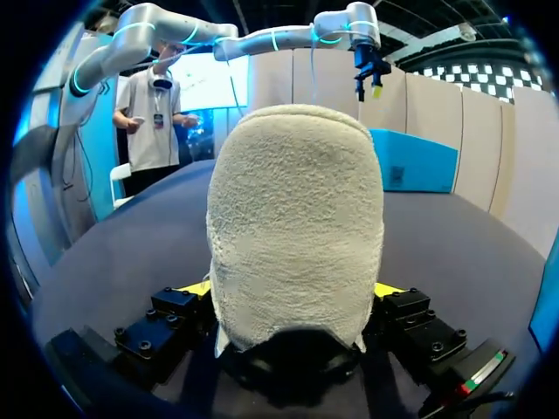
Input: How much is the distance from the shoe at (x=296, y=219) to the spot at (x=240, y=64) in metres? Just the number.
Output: 2.12
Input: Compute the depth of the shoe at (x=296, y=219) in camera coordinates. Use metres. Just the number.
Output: 0.06
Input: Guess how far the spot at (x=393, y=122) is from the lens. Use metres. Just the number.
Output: 1.71
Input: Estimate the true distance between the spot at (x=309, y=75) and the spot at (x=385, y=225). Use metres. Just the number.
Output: 1.91
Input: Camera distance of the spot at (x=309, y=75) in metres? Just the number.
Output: 1.49
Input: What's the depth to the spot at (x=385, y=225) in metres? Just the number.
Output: 0.24
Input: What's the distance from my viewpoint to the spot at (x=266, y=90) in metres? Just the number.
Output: 1.61
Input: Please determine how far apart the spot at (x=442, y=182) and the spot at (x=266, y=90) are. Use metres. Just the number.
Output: 1.86
